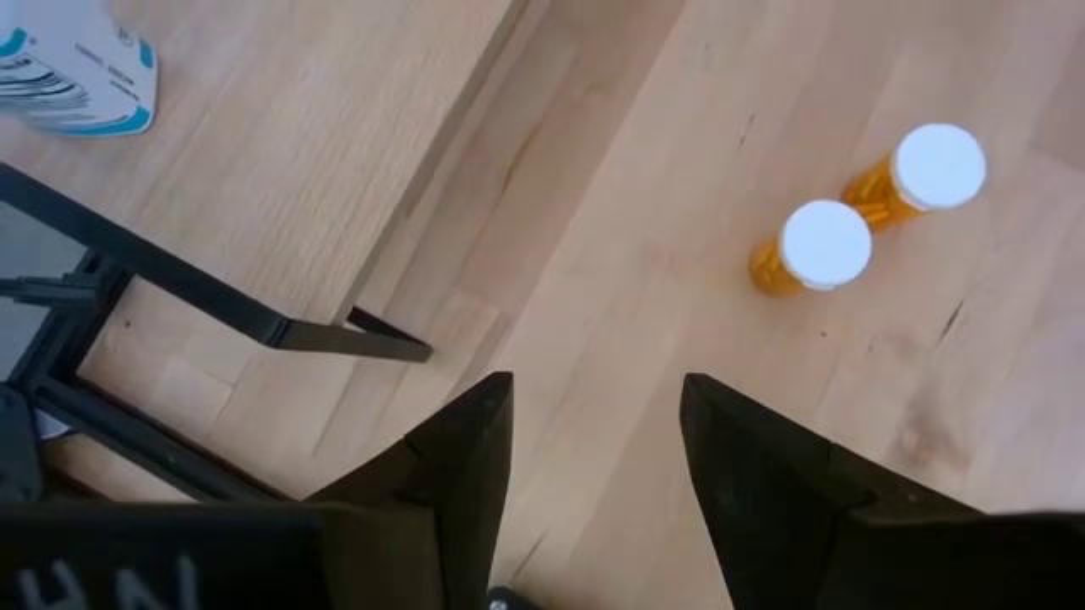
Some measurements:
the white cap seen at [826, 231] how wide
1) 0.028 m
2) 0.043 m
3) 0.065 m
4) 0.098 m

2

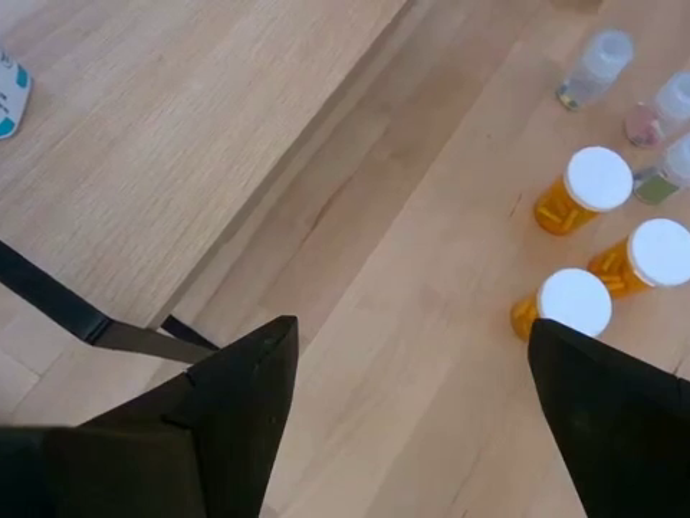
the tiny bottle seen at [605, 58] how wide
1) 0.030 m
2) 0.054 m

1

